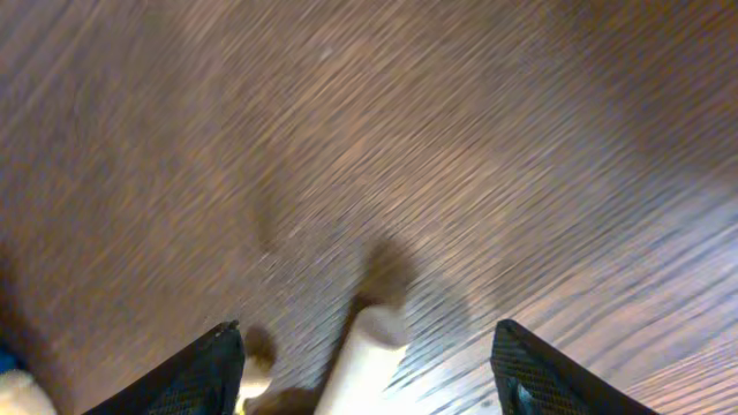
Operator: Measure the straight-line distance from the spot at 90,39 to the spot at 374,293. In mm, please. Return JSON.
Robot: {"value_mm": 108}
Operator: Please report the distance between the lens and the spot at 331,66. In mm, please. Return JSON.
Robot: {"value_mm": 94}
Operator: Compare the depth of the spot at 377,302 and the spot at 516,390; which is closer to the camera? Return JSON.
Robot: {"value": "spot at 516,390"}
Operator: depth of the spot at 461,164
In mm, please. Return JSON.
Robot: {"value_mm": 95}
Operator: Can you measure the spot at 377,302 to the spot at 461,164 in mm? Return JSON.
Robot: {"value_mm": 47}
Operator: What's the z-distance of the spot at 90,39 from the camera in mm? Return JSON.
Robot: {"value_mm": 105}
